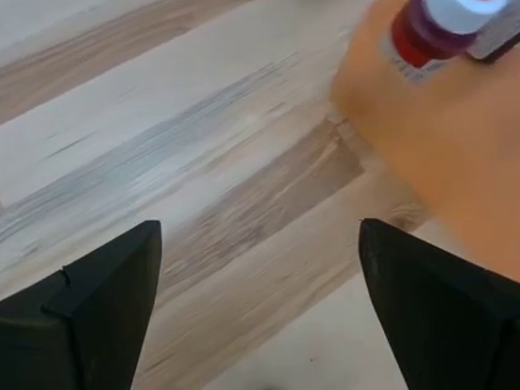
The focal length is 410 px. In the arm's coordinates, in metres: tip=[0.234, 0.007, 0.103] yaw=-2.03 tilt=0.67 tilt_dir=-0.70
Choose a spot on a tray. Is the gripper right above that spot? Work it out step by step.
Tray: at (499, 141)
Where the gripper would land: (208, 266)
Offset right in the picture ≈ 0.187 m
Offset up in the picture ≈ 0.080 m
Picture right, in the arm's axes = (cos(yaw), sin(yaw)) = (cos(-2.03), sin(-2.03)) = (-0.443, -0.896)
Picture up, in the arm's axes = (-sin(yaw), cos(yaw)) = (0.896, -0.443)
Move = offset right × picture right + offset up × picture up = 0.187 × (-0.443, -0.896) + 0.080 × (0.896, -0.443) = (-0.011, -0.203) m
New position = tip + move = (0.234, 0.007) + (-0.011, -0.203) = (0.223, -0.196) m
Length of the move = √((-0.011)² + (-0.203)²) = 0.203 m
Lined up (within 0.02 m)? 0.203 ≥ 0.02, so no
